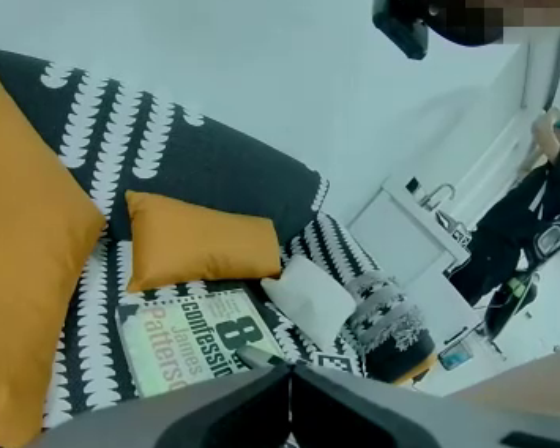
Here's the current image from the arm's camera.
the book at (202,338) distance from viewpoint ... 35.0cm
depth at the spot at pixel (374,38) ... 56.3cm
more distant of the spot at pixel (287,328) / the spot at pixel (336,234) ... the spot at pixel (336,234)
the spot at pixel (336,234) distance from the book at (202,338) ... 55.3cm
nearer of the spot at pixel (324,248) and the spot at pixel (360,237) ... the spot at pixel (324,248)
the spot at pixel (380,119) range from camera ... 79.6cm
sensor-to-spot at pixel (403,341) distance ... 53.6cm
